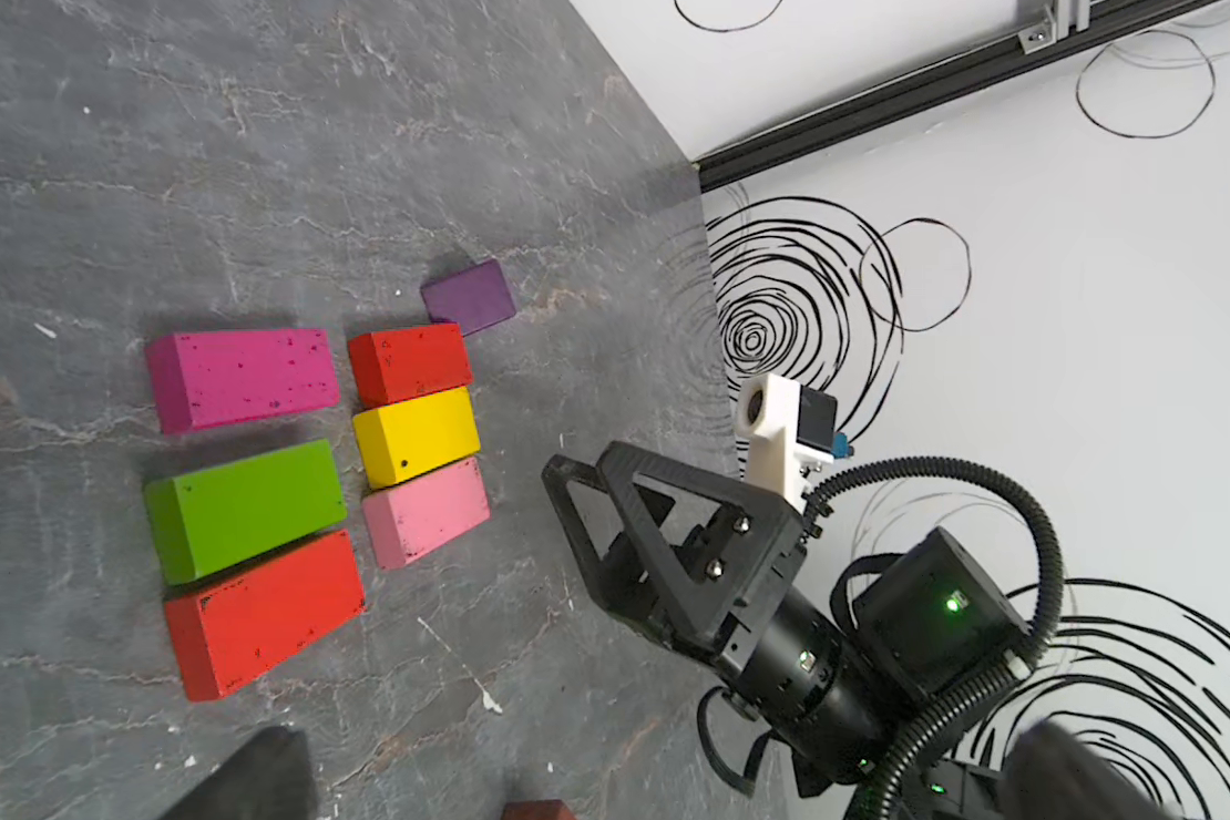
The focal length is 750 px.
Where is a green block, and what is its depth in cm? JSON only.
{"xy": [228, 513], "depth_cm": 23.3}
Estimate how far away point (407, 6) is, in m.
0.418
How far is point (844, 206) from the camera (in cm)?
85.9
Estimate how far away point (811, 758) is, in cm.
36.1
